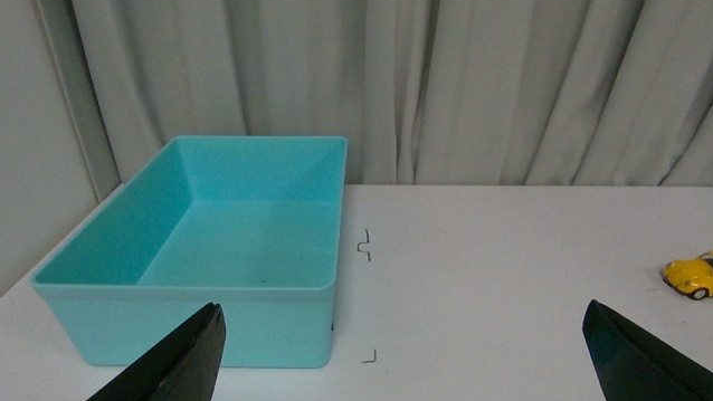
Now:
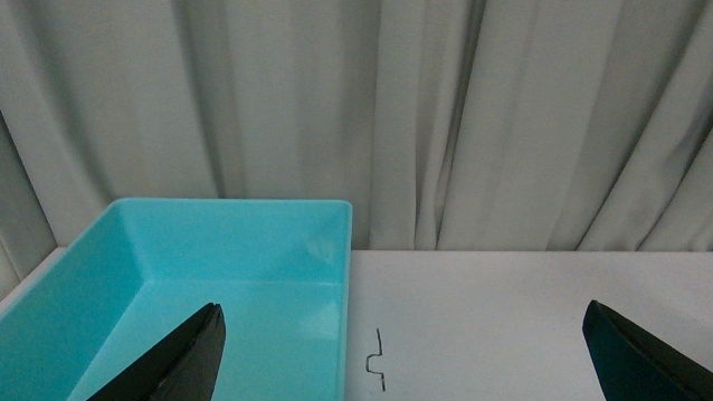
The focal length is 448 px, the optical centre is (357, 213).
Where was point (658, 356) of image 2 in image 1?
on the gripper
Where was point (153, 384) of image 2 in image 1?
on the gripper
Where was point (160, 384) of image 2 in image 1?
on the gripper
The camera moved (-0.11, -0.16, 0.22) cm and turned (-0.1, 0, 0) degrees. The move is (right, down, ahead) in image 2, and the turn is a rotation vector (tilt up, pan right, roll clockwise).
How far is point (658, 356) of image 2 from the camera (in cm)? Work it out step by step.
In image 1: it moves with the camera, so can't triangulate
Depth by eye ≈ 8.0 cm
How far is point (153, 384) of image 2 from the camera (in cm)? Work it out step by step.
In image 1: it moves with the camera, so can't triangulate
Depth by eye ≈ 7.2 cm
